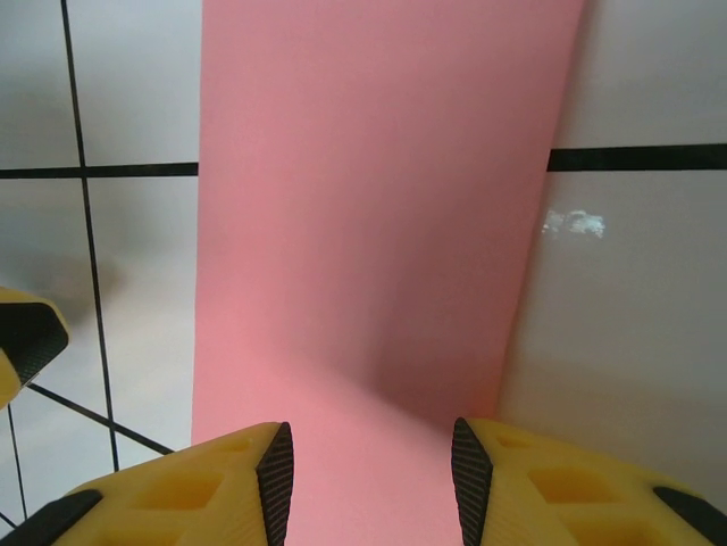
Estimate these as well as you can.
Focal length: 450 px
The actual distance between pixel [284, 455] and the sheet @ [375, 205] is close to 2.2 inches.
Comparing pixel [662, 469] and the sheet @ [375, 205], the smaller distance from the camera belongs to pixel [662, 469].
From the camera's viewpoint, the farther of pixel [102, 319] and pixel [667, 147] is pixel [102, 319].
